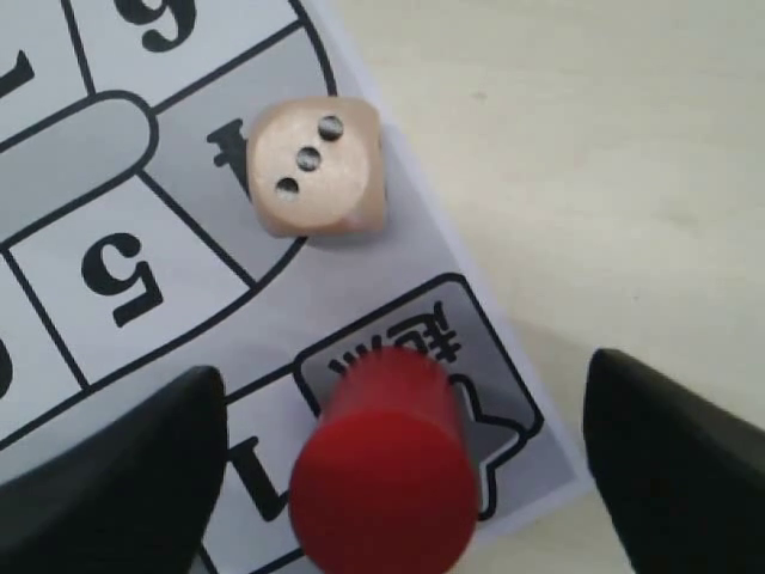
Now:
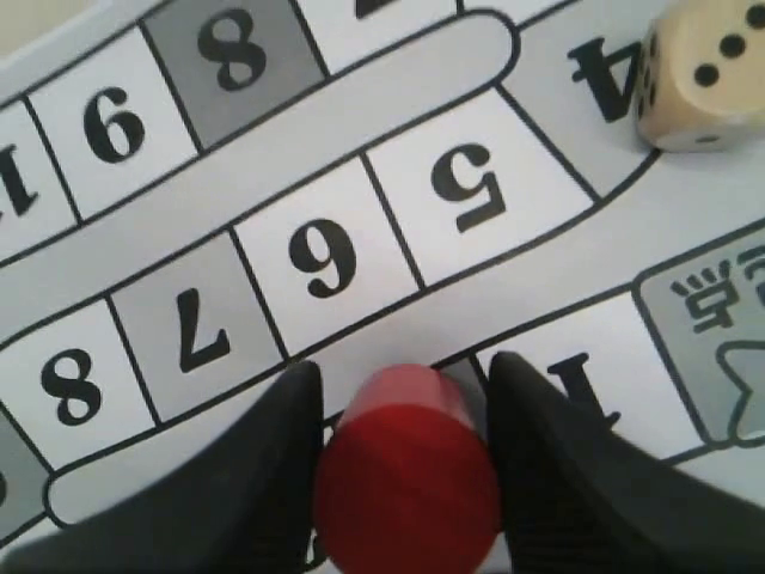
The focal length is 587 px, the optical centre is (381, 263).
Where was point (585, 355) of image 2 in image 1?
[254, 439]
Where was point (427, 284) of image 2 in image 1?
[90, 382]
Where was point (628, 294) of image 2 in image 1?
[289, 376]
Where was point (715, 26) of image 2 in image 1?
[290, 142]
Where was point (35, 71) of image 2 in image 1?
out of view
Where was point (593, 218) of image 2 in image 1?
[250, 303]
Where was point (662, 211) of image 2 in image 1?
[313, 292]
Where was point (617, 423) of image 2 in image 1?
[288, 502]
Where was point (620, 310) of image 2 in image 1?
[284, 391]
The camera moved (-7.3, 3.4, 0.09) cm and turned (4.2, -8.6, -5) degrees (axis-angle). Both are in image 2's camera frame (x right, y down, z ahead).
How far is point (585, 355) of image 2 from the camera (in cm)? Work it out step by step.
Match in image 1: (254, 439)
Lens distortion: small
Without the rotation = (254, 439) rotated by (-4.2, 8.6, 5) degrees = (325, 474)
Shift in x = 325 - 585 = -260 px
Pixels from centre = 325 - 381 = -56 px
Depth = (focal length * move right - pixels from centre * move ahead) / shift = (587 * (-7.3) - (-56) * 0.09) / (-260) = (-4285.1 - (-5.04)) / (-260) = -4280.06 / (-260) = 16.5 cm
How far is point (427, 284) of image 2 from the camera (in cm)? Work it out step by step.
Match in image 1: (90, 382)
Lens distortion: small
Without the rotation = (90, 382) rotated by (-4.2, 8.6, 5) degrees = (179, 398)
Shift in x = 179 - 427 = -248 px
Pixels from centre = 179 - 381 = -202 px
Depth = (focal length * move right - pixels from centre * move ahead) / shift = (587 * (-7.3) - (-202) * 0.09) / (-248) = (-4285.1 - (-18.18)) / (-248) = -4266.92 / (-248) = 17.2 cm
